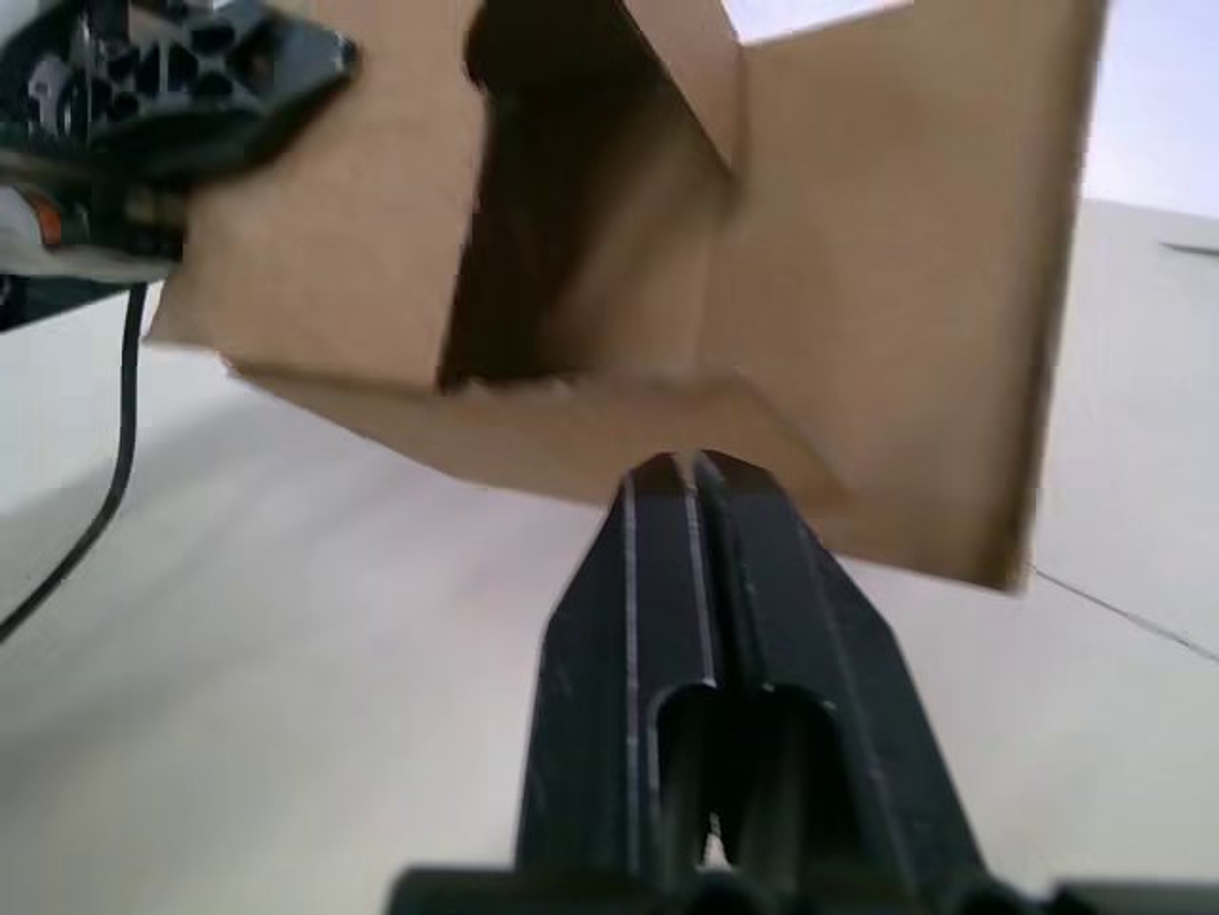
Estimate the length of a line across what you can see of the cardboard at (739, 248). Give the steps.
Physical span ~ 14.7 cm
Edges: (246, 176), (1062, 296)
Apparent span = sqrt((1062 - 246)**2 + (296 - 176)**2) = 825 px
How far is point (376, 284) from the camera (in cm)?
11.7
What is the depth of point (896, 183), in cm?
13.6
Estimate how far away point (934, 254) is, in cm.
13.1
